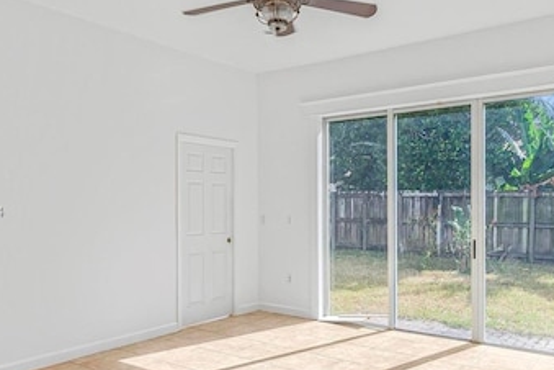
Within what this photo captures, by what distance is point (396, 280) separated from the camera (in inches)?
199

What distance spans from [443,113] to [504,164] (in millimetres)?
794

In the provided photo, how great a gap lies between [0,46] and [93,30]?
2.68 ft

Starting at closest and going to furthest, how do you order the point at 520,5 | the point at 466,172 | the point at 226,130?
the point at 520,5 < the point at 466,172 < the point at 226,130

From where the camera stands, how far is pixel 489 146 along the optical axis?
4.43 meters

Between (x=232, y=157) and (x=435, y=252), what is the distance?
8.51 feet

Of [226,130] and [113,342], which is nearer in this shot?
[113,342]

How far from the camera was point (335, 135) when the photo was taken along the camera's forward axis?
562 cm

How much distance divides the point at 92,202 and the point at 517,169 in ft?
12.7

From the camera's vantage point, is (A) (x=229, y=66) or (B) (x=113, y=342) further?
(A) (x=229, y=66)

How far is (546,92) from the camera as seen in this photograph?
13.6 ft

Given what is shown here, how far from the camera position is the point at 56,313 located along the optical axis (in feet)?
13.8

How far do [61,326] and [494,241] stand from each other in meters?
3.92

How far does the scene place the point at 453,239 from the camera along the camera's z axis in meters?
4.61

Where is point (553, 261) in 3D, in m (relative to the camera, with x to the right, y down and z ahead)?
(2.42, 0.67, 4.01)

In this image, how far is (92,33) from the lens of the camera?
454 cm

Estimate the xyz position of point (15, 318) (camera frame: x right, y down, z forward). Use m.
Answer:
(-2.04, 1.06, 3.95)

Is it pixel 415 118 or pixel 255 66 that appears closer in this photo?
pixel 415 118

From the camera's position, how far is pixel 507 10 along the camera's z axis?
3.95 meters

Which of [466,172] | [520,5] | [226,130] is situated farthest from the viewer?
[226,130]

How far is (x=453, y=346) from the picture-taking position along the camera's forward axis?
4.28 meters

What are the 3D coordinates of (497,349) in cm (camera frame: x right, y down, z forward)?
(200, 149, 415)

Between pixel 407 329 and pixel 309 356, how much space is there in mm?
1296
